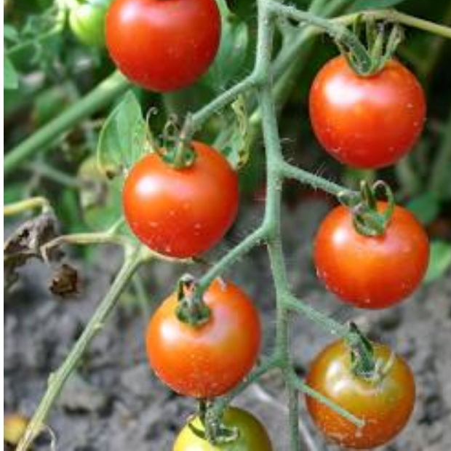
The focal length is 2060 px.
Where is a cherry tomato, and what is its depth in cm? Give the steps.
Position in the image: (366, 113)
Edge pixels: (309, 102), (422, 124)
Span in the image = sqrt((422 - 309)**2 + (124 - 102)**2) = 115 px
Real span ~ 2.9 cm
Distance from the camera = focal length * real span / span in the image = 2060 * 2.9 / 115 = 51.9 cm
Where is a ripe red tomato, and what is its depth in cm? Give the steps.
Position in the image: (205, 343)
Edge pixels: (156, 374), (256, 311)
Span in the image = sqrt((256 - 156)**2 + (374 - 311)**2) = 118 px
Real span ~ 3.0 cm
Distance from the camera = focal length * real span / span in the image = 2060 * 3.0 / 118 = 52.4 cm
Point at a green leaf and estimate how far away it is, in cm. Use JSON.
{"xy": [228, 52], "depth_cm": 62.8}
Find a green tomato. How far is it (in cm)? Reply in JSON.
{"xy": [92, 12], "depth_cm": 67.5}
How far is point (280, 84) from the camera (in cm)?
64.4
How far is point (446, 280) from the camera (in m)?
0.734
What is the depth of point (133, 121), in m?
0.597
